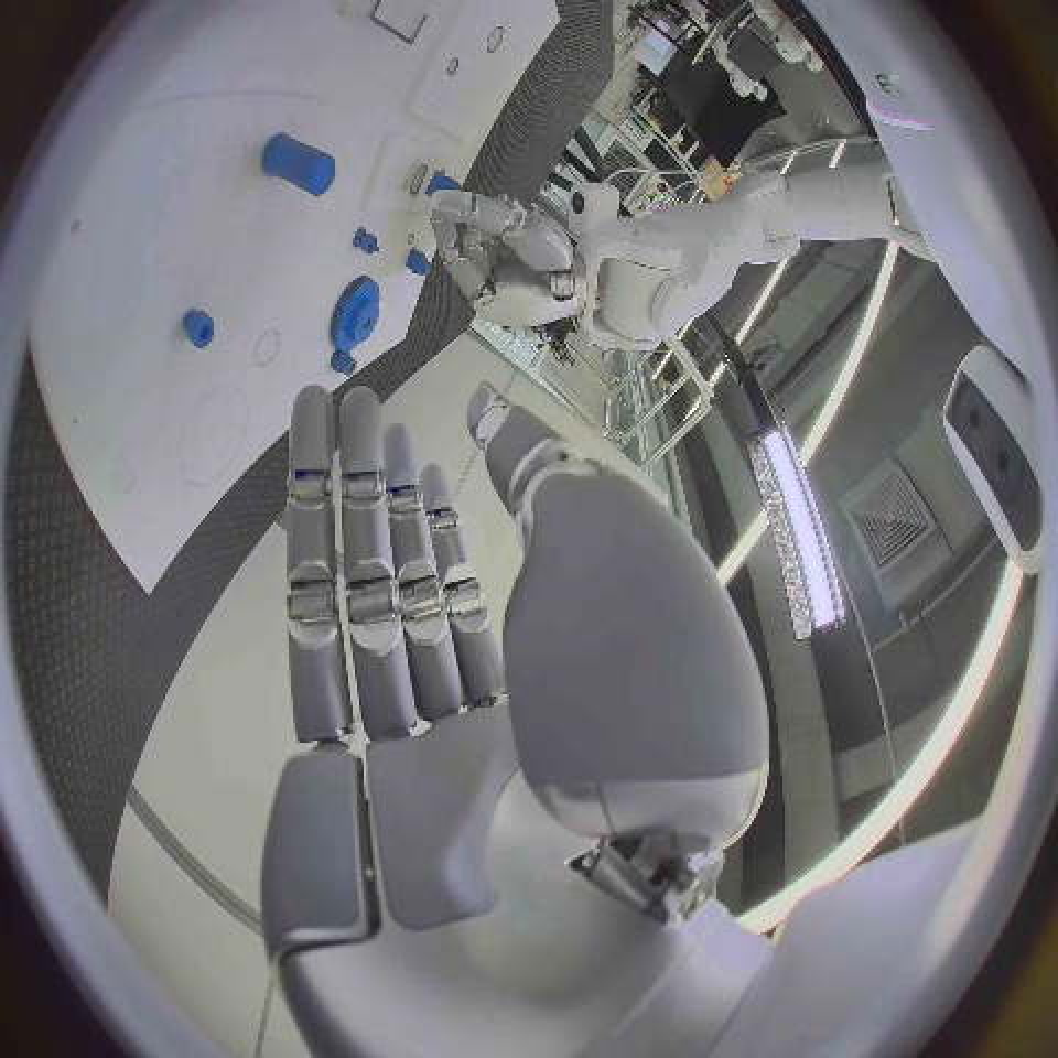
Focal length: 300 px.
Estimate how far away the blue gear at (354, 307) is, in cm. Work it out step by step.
Real size ≈ 5.6 cm
Edge pixels: (350, 350), (358, 277)
Size in the image = √((358 - 350)² + (350 - 277)²) = 73 px
Distance from the camera = focal length · real size / size in the image = 300 · 5.6 / 73 = 23.0 cm
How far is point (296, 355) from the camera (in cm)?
19.3
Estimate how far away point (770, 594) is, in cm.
184.6
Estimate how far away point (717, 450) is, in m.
2.602
